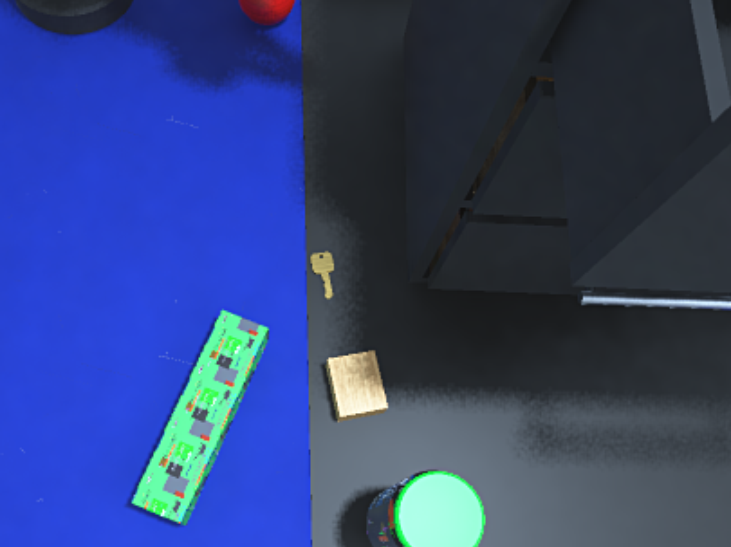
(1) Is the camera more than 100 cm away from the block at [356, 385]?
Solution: no
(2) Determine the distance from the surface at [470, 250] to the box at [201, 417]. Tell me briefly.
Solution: Around 27.1 cm.
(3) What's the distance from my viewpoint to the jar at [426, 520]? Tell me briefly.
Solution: Close to 46.7 cm.
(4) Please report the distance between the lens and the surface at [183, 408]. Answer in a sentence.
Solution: That's 58.9 cm.
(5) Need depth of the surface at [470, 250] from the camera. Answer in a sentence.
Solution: It's about 59.8 cm away.
